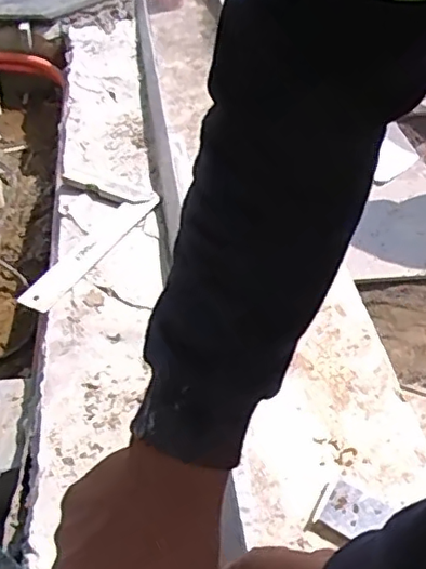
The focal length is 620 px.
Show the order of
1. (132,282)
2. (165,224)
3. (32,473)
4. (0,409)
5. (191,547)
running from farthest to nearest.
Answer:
(165,224), (132,282), (0,409), (32,473), (191,547)

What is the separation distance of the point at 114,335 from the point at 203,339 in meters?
0.40

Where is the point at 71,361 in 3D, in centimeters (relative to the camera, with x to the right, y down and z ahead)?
(-14.8, 8.1, 65.8)

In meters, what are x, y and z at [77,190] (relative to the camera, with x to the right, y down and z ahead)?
(-0.192, -0.133, 0.888)

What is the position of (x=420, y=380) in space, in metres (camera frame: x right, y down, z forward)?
(0.658, 0.304, 1.963)

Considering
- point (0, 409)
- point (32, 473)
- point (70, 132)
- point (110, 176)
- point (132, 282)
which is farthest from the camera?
point (70, 132)

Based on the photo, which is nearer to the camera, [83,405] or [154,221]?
[83,405]

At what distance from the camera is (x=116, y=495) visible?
12.84 inches

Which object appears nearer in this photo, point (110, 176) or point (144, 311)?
point (144, 311)

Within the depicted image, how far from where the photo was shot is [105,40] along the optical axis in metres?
1.34

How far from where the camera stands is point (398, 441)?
1.11 meters

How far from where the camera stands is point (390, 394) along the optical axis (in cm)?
120.3

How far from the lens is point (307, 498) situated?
3.329 ft

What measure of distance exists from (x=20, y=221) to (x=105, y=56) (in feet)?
1.50

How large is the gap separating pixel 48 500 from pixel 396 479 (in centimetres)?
70.3

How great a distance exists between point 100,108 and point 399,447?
0.81 meters

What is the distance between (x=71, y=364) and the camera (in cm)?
65.5

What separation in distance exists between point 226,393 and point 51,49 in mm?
1317

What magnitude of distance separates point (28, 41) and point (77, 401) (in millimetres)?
1056

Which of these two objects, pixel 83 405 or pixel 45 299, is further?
pixel 45 299

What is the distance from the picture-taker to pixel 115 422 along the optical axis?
0.60 m

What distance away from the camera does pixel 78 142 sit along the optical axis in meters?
1.01

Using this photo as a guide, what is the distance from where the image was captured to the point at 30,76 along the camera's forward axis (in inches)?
57.33
